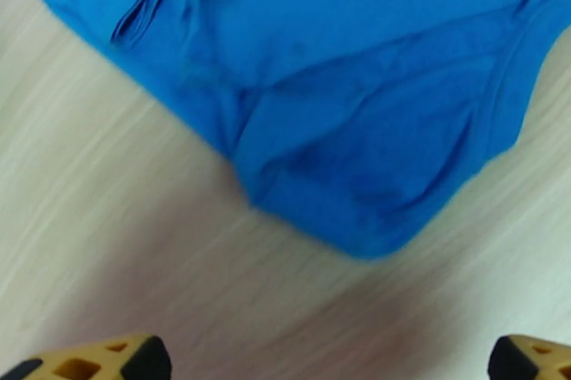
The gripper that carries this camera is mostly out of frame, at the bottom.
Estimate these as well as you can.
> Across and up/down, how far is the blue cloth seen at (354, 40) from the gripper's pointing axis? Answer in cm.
It's 1.3 centimeters right and 6.0 centimeters up in the gripper's frame.
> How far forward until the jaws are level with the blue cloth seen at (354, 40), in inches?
About 5.2 inches along the axis.
